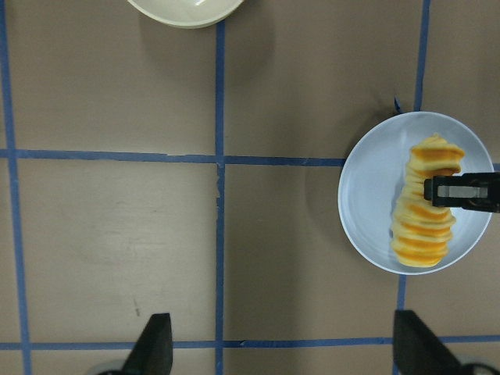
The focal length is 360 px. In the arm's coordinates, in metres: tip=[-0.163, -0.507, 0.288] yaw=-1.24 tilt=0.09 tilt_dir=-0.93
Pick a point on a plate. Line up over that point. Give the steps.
Plate: at (372, 177)
Where the gripper would land: (245, 215)
Gap right in the image ≈ 0.159 m
Gap up in the image ≈ 0.043 m
Image right, in the arm's axes = (cos(yaw), sin(yaw)) = (cos(-1.24), sin(-1.24)) = (0.325, -0.946)
Image up, in the arm's axes = (-sin(yaw), cos(yaw)) = (0.946, 0.325)
Move = gap right · image right + gap up · image up = 0.159 · (0.325, -0.946) + 0.043 · (0.946, 0.325) = (0.092, -0.136) m
Target = tip + move = (-0.163, -0.507) + (0.092, -0.136) = (-0.071, -0.643) m
Length of the move = √(0.092² + (-0.136)²) = 0.164 m
Lined up to begin with (within 0.02 m)? 0.164 ≥ 0.02, so no
